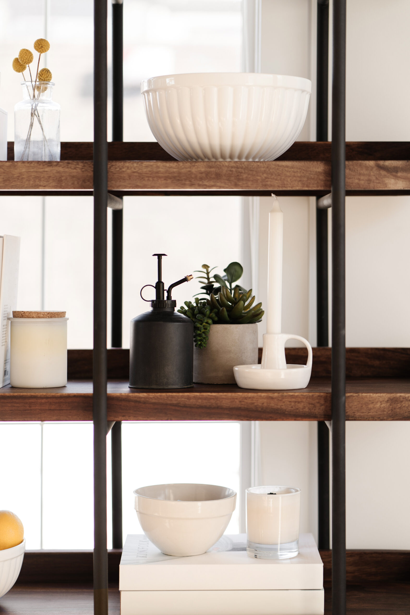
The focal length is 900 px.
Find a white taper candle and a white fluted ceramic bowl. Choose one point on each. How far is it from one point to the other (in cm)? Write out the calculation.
White taper candle: pixel (274, 269), depth ~ 128.0 cm
White fluted ceramic bowl: pixel (226, 114), depth ~ 121.3 cm
Gap in the image plane ~ 21.9 cm
Depth gap = 128.0 - 121.3 = 6.7 cm
Straight-line distance = sqrt(gap in the image plane**2 + depth gap**2) = sqrt(21.9**2 + 6.7**2) = 22.9 cm
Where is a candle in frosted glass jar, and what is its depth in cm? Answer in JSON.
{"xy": [38, 349], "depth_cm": 126.8}
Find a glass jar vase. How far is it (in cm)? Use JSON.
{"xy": [37, 123], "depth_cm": 131.7}
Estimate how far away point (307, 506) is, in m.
1.517
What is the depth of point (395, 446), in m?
1.500
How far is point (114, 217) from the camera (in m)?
1.488
